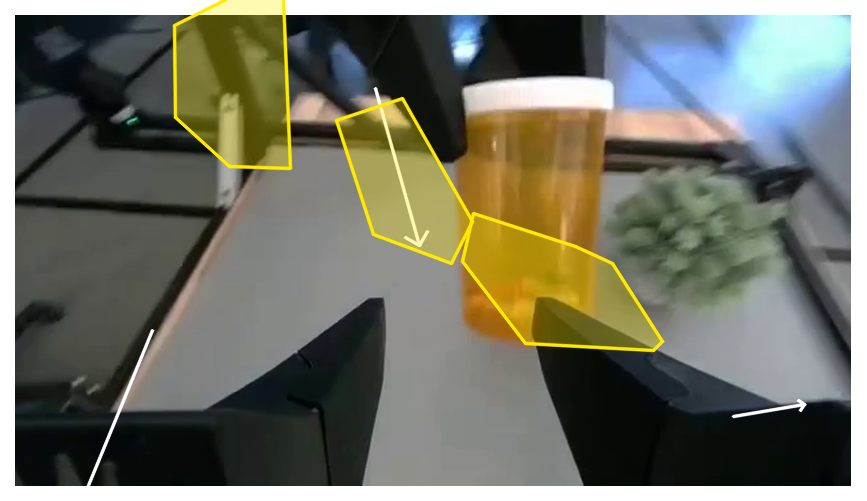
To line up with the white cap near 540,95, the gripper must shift right.
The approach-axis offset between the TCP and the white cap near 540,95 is 0.7 in.
